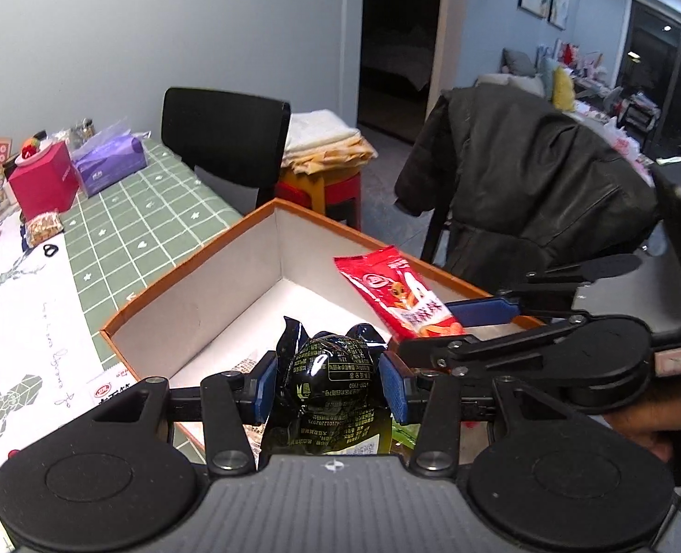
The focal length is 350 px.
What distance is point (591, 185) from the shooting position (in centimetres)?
46.9

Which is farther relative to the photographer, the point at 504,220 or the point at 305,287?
the point at 504,220

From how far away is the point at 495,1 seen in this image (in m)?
1.643

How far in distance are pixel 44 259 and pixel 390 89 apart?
11.025 feet

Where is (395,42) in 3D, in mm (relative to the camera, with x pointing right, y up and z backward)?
(444, 1851, -2256)

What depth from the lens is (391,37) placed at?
2.229 meters

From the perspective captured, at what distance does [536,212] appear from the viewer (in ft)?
1.733

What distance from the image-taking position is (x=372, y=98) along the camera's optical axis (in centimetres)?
299.2

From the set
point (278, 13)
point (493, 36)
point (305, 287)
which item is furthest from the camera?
point (493, 36)

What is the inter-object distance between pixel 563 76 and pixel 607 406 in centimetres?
359.2

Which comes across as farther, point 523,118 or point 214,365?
point 523,118

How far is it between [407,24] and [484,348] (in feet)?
8.719

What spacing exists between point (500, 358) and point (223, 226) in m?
0.446

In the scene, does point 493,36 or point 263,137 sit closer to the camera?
point 263,137

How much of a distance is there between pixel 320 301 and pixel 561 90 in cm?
344.6

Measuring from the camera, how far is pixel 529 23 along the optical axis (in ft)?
6.709

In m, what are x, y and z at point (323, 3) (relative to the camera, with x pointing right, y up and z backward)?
(-0.056, 0.980, -0.951)

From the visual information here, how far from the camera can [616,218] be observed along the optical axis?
44.3 centimetres

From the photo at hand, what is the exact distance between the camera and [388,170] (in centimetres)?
212.9

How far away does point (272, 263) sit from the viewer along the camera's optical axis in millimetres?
391

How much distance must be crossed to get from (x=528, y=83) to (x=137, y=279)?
2929 mm

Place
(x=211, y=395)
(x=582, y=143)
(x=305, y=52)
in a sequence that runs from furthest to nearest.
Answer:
(x=305, y=52) > (x=582, y=143) > (x=211, y=395)

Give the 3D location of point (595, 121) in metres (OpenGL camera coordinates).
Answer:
(2.498, 1.503, -2.426)
